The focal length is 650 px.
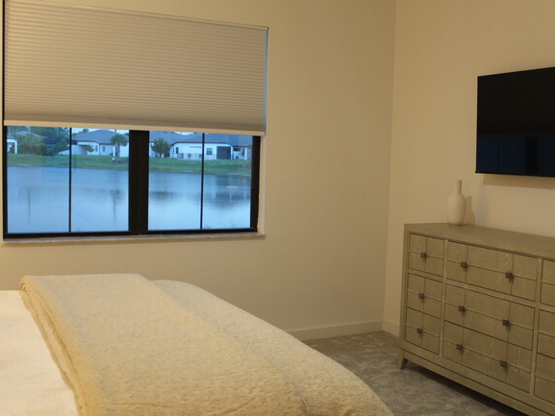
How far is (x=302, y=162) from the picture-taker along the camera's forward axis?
15.5 feet

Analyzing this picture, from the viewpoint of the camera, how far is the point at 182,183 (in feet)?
14.7

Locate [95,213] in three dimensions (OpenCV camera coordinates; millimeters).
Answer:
(-1176, 37, 4253)

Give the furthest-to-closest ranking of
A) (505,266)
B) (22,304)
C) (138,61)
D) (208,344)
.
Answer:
(138,61) > (505,266) > (22,304) > (208,344)

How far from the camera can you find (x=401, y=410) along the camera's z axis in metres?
3.56

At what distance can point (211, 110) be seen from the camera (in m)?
4.43

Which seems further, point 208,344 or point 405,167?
point 405,167

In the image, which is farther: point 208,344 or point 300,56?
point 300,56

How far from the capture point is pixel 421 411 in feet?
11.7

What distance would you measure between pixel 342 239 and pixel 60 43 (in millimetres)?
2389

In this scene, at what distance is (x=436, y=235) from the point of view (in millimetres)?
3869

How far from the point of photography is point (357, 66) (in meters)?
4.88

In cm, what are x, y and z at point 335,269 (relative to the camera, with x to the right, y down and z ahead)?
(44, 46, 493)

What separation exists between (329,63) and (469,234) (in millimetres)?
1769

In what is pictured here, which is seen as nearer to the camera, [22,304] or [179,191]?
[22,304]

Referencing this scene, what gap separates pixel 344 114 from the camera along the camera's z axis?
4.86 meters

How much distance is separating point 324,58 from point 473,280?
79.8 inches

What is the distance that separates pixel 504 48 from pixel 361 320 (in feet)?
7.43

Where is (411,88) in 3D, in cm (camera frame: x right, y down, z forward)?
(99, -89, 484)

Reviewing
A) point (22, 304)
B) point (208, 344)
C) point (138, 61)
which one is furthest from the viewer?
point (138, 61)

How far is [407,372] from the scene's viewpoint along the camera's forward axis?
4.18m

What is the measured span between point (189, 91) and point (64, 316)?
2.46 metres

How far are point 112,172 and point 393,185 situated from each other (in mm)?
2110
